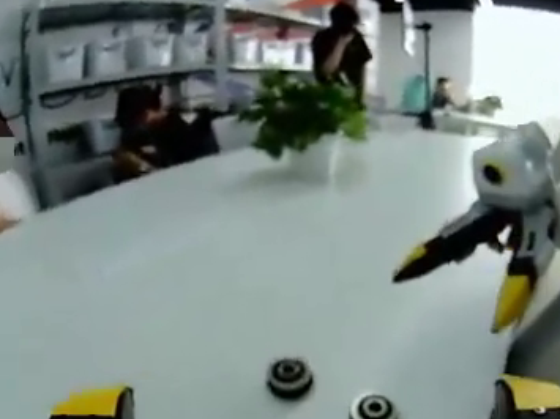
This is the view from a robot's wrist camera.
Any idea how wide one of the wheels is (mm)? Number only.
41

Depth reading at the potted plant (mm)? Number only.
831

